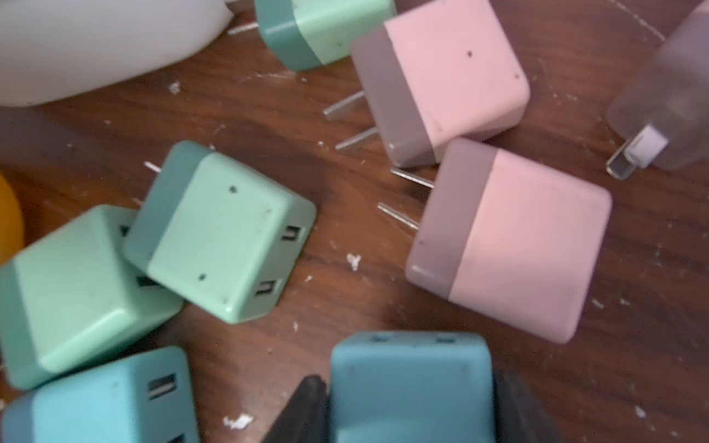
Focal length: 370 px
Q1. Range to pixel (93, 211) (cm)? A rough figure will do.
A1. 14 centimeters

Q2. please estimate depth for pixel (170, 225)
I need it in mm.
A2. 129 millimeters

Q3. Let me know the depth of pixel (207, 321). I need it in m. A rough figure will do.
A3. 0.15 meters

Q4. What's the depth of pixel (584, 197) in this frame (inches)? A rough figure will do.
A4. 4 inches

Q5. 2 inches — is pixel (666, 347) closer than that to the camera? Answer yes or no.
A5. No

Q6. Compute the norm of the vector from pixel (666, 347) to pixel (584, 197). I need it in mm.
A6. 55 millimeters

